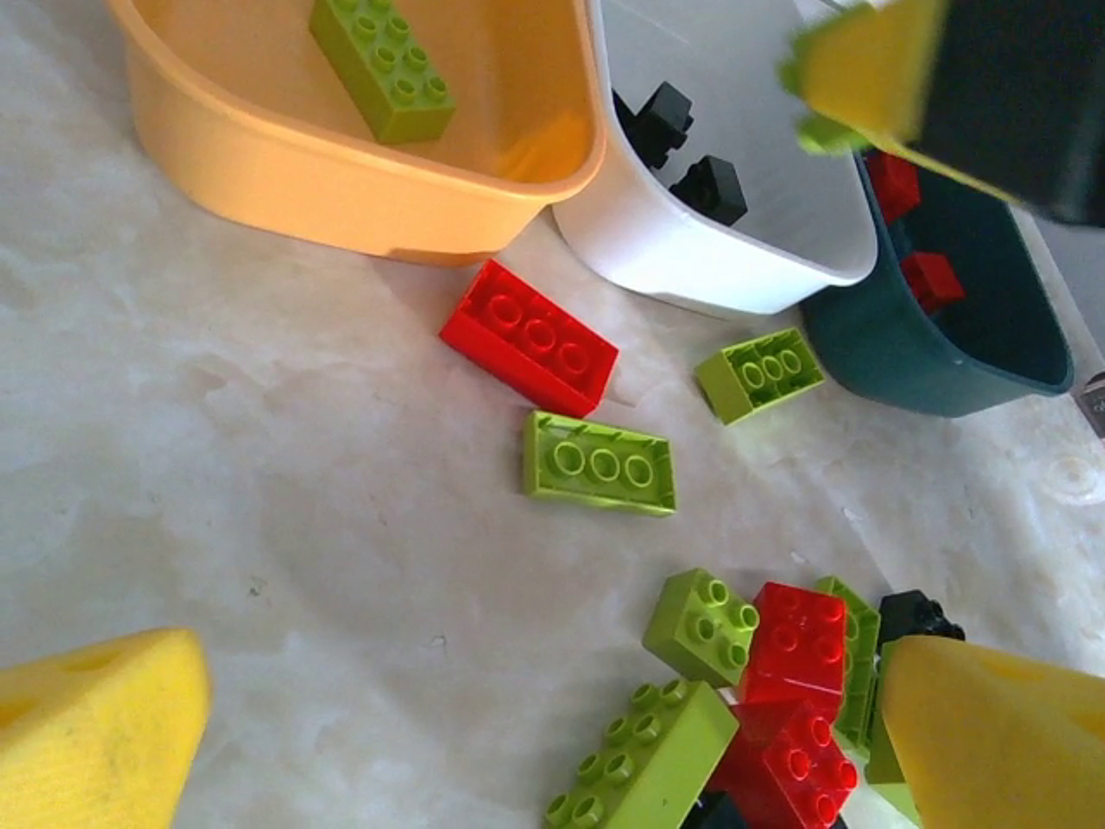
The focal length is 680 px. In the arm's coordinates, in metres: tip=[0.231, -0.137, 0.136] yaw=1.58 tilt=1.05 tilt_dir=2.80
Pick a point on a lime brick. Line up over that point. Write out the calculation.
Lime brick: at (370, 47)
Going straight down, the gripper lands at: (317, 726)
Error right in the picture ~ -0.027 m, ignoring height (the point only appears right of the landing spot because of the viewpoint)
Error up in the picture ~ 0.250 m
Picture right, in the arm's axes = (cos(yaw), sin(yaw)) = (cos(1.58), sin(1.58)) = (-0.009, 1.000)
Picture up, in the arm's axes = (-sin(yaw), cos(yaw)) = (-1.000, -0.009)
Move = error right * picture right + error up * picture up = -0.027 * (-0.009, 1.000) + 0.250 * (-1.000, -0.009) = (-0.250, -0.029) m
Goal = tip + move = (0.231, -0.137) + (-0.250, -0.029) = (-0.019, -0.166) m
Distance to move = sqrt((-0.250)**2 + (-0.029)**2) = 0.252 m
Lined up before moving (within 0.02 m)? 0.252 >= 0.02, so no
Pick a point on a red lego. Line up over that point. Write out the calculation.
Red lego: at (505, 327)
Going straight down, the gripper lands at: (317, 726)
Error right in the picture ~ 0.041 m
Error up in the picture ~ 0.137 m
Picture right, in the arm's axes = (cos(yaw), sin(yaw)) = (cos(1.58), sin(1.58)) = (-0.009, 1.000)
Picture up, in the arm's axes = (-sin(yaw), cos(yaw)) = (-1.000, -0.009)
Move = error right * picture right + error up * picture up = 0.041 * (-0.009, 1.000) + 0.137 * (-1.000, -0.009) = (-0.137, 0.040) m
Goal = tip + move = (0.231, -0.137) + (-0.137, 0.040) = (0.094, -0.097) m
Distance to move = sqrt((-0.137)**2 + 0.040**2) = 0.143 m
Lined up before moving (within 0.02 m)? 0.143 >= 0.02, so no
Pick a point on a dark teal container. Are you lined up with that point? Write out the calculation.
Dark teal container: at (960, 375)
Going straight down, the gripper lands at: (317, 726)
Error right in the picture ~ 0.284 m
Error up in the picture ~ 0.173 m
Picture right, in the arm's axes = (cos(yaw), sin(yaw)) = (cos(1.58), sin(1.58)) = (-0.009, 1.000)
Picture up, in the arm's axes = (-sin(yaw), cos(yaw)) = (-1.000, -0.009)
Move = error right * picture right + error up * picture up = 0.284 * (-0.009, 1.000) + 0.173 * (-1.000, -0.009) = (-0.176, 0.282) m
Goal = tip + move = (0.231, -0.137) + (-0.176, 0.282) = (0.055, 0.145) m
Distance to move = sqrt((-0.176)**2 + 0.282**2) = 0.332 m
Lined up (within 0.02 m)? 0.332 >= 0.02, so no
